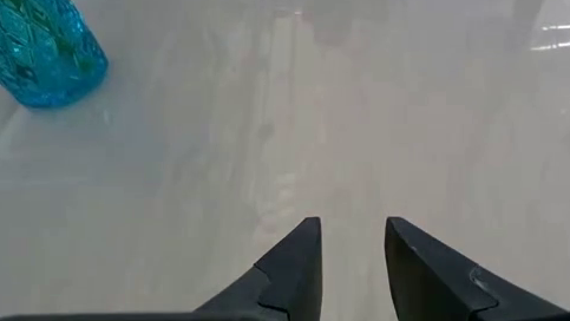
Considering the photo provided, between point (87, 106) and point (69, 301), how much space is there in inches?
5.01

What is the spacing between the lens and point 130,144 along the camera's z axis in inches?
9.03

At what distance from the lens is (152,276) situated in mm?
178

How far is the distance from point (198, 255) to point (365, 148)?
0.100 metres

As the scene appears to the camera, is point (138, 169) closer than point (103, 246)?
No

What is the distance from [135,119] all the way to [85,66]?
0.052 metres

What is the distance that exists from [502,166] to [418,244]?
13.1 centimetres

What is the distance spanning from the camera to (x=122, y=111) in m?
0.247

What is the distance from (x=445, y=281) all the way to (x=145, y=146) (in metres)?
0.196

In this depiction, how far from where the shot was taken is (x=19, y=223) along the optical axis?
8.12 inches

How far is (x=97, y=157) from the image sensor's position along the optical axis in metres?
0.227

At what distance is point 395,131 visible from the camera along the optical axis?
0.683 feet

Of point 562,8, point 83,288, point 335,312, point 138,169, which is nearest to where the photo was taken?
point 335,312

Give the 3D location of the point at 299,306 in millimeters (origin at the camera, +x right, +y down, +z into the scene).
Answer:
(3, 25, 66)

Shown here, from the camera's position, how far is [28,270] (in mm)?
189

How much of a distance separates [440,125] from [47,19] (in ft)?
0.755

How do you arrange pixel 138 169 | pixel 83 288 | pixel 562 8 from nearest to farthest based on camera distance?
pixel 83 288 < pixel 138 169 < pixel 562 8

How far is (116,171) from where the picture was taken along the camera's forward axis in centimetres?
21.8

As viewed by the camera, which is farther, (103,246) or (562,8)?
(562,8)

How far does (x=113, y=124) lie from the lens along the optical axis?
0.792 feet

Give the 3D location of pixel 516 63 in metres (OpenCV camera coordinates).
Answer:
(0.144, -0.061, 0.227)

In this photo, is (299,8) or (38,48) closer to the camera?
(38,48)

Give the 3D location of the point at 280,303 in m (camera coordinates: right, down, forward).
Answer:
(-0.001, 0.023, 0.061)
